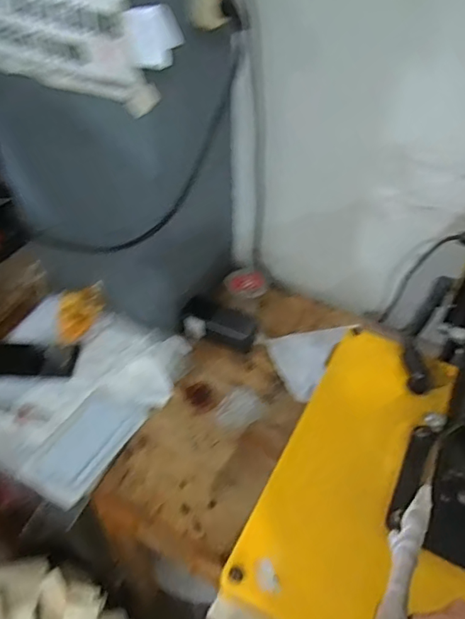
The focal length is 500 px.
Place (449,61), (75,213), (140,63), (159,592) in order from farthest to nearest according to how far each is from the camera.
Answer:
(159,592)
(75,213)
(449,61)
(140,63)

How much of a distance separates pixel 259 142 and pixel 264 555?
60.9cm

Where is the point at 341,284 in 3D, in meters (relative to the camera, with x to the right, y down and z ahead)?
(0.204, -0.048, 0.927)

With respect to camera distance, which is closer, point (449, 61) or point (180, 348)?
point (449, 61)

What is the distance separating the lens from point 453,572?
493 mm

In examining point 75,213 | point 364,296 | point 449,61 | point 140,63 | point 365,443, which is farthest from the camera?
point 364,296

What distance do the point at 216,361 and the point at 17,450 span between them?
32.4cm

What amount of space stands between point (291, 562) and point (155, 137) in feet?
1.733

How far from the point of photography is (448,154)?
0.735 m

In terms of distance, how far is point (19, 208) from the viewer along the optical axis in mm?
893

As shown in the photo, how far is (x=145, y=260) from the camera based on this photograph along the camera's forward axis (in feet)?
2.770

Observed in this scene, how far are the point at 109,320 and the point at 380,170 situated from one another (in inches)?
21.01

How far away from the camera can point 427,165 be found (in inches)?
29.44

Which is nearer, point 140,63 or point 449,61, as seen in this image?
point 140,63

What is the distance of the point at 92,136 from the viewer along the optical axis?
2.314 ft

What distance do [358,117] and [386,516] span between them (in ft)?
1.842

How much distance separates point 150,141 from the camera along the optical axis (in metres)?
0.669

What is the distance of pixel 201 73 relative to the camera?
0.630 metres

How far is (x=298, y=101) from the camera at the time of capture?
765 mm

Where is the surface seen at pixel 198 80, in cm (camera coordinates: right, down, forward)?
(-4.4, -29.8, 63.4)

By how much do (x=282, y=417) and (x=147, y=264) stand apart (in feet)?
1.101

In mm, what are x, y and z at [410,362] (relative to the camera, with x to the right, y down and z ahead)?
(235, 70, 655)

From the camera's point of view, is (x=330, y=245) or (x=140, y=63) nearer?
(x=140, y=63)
